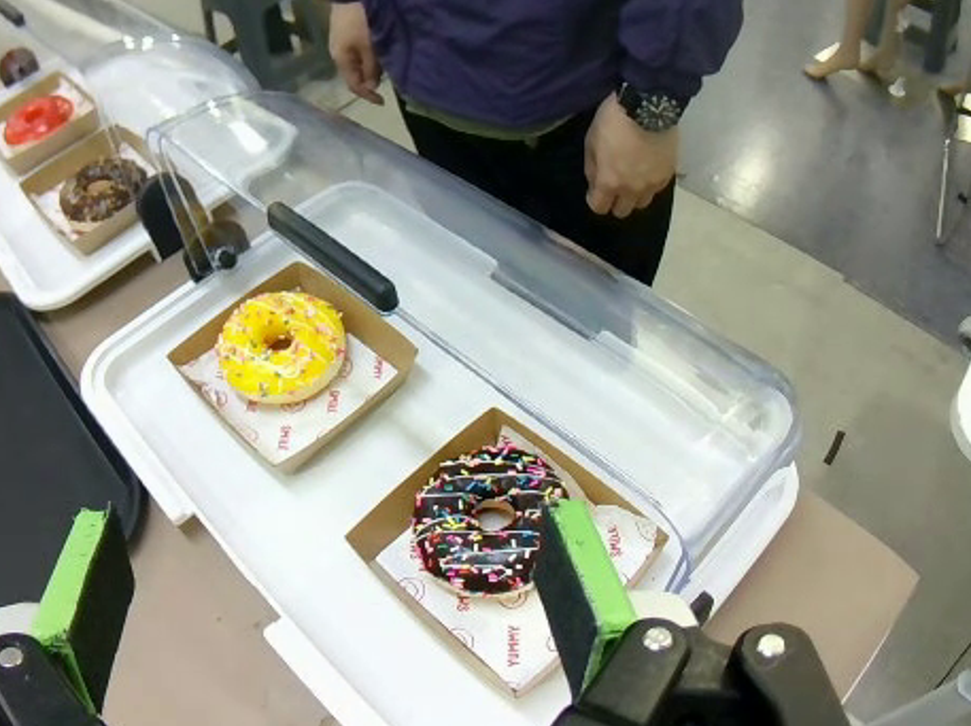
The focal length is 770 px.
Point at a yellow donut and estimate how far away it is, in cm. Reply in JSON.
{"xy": [283, 342], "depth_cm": 56.4}
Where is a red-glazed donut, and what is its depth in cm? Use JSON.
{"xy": [37, 115], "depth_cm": 86.5}
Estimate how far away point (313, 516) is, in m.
0.48
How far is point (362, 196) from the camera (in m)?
0.67
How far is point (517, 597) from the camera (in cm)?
42.2
